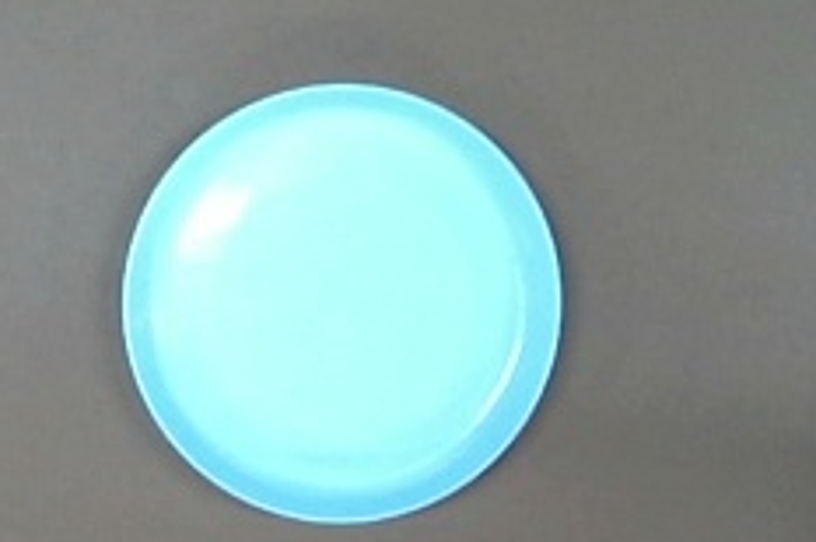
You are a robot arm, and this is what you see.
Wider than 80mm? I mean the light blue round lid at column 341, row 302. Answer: yes
